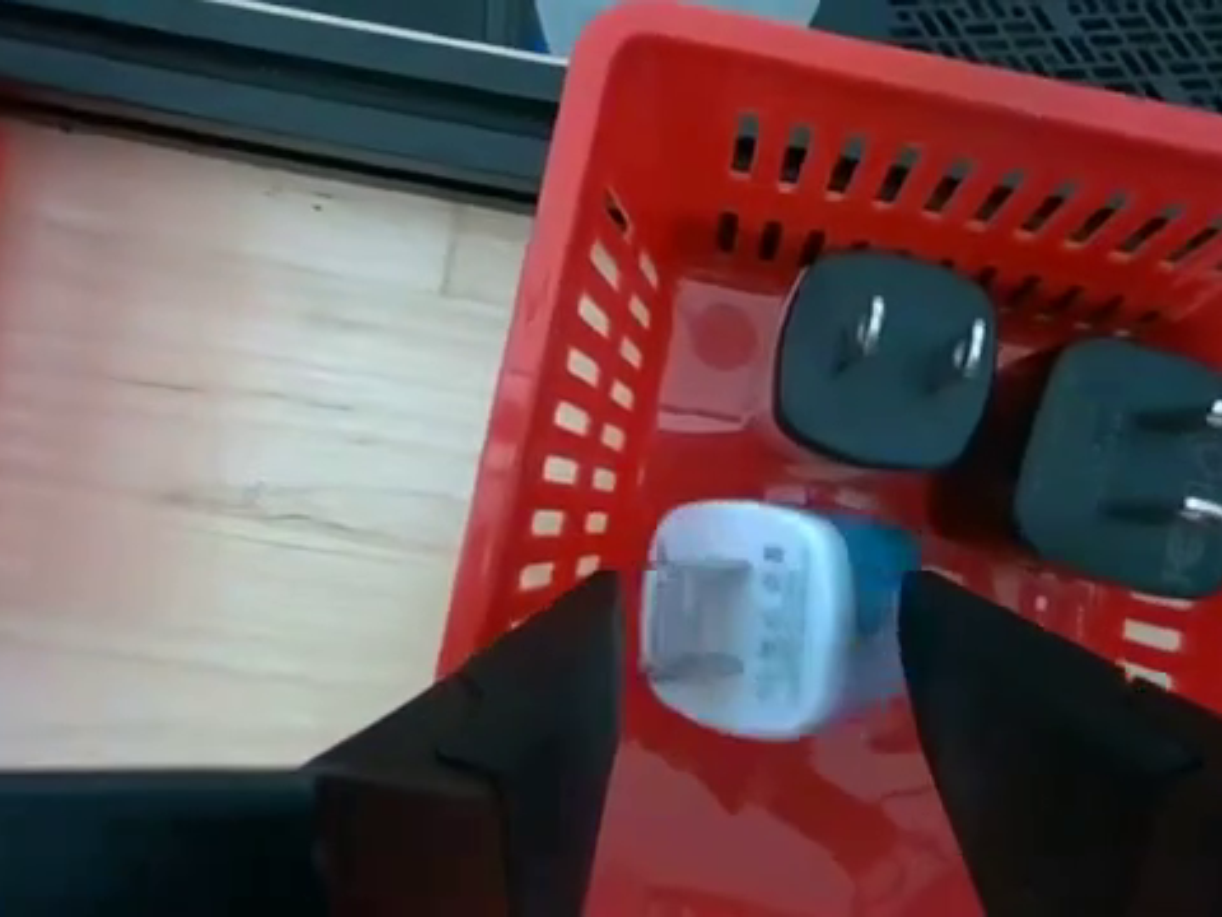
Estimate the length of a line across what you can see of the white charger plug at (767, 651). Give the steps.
True size ≈ 3.0 cm
Edges: (755, 736), (789, 504)
Size in the image = √((789 - 755)² + (736 - 504)²) = 234 px
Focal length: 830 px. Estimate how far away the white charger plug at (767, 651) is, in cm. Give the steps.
Distance = focal length · true size / size in the image = 830 · 3.0 / 234 = 10.6 cm
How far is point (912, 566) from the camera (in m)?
0.12
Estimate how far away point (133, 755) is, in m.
0.14
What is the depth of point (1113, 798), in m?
0.06
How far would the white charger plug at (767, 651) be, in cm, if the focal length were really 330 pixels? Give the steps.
Distance = focal length · true size / size in the image = 330 · 3.0 / 234 = 4.2 cm
